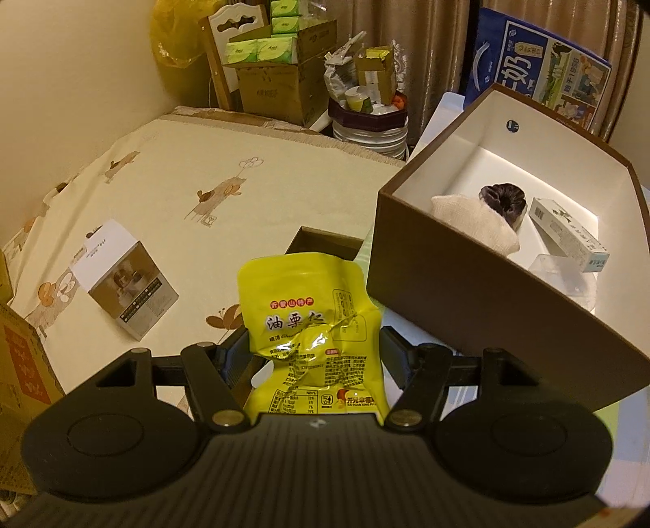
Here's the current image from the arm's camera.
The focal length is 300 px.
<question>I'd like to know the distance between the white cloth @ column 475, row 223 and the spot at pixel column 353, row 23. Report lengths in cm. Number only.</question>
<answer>154.7</answer>
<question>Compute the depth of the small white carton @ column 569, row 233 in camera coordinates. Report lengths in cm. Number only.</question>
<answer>23.9</answer>
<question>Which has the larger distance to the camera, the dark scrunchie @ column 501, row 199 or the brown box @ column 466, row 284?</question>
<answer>dark scrunchie</answer>
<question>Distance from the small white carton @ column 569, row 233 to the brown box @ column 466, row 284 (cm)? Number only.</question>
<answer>19.2</answer>
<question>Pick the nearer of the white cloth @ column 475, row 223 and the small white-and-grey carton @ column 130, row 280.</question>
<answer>white cloth</answer>
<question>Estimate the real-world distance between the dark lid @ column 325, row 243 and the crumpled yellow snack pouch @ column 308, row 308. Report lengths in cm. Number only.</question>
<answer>38.6</answer>
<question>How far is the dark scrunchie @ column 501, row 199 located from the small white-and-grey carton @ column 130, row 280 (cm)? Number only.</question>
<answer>57.0</answer>
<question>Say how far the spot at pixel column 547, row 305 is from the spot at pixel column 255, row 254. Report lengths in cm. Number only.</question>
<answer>57.4</answer>
